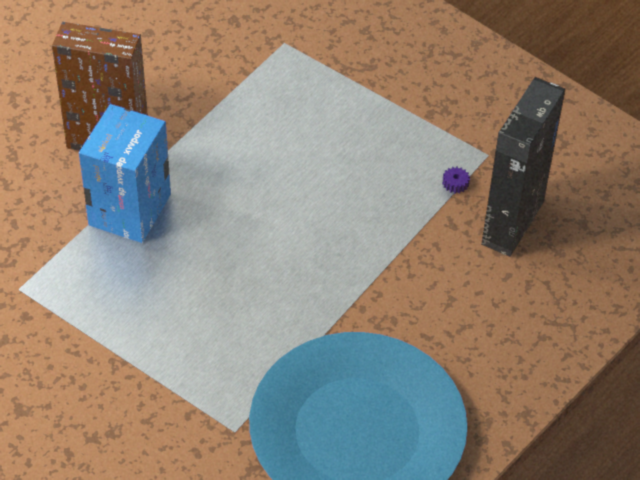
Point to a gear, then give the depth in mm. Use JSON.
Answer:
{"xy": [456, 180], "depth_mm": 1900}

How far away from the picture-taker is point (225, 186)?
74.95 inches

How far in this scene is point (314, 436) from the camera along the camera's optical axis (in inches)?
66.99

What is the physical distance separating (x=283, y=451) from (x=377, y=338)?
0.161 m

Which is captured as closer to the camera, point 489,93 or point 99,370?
point 99,370

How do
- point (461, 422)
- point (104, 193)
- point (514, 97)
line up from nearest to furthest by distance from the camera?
point (461, 422), point (104, 193), point (514, 97)

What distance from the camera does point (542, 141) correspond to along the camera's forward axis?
1758 mm

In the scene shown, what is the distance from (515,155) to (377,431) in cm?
31.0

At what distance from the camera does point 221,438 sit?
1703 mm

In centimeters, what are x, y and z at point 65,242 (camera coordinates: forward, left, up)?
(185.2, 27.5, -0.3)

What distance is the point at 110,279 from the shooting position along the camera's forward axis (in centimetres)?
182.1

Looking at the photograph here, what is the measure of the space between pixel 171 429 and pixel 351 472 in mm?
185

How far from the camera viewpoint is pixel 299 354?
1745mm

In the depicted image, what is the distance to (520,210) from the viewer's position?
1.798 metres

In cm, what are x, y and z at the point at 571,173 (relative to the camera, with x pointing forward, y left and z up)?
(192.8, -28.2, 7.5)

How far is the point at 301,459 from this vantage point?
1683 mm

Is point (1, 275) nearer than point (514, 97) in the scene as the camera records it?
Yes

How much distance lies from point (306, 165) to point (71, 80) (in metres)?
0.279
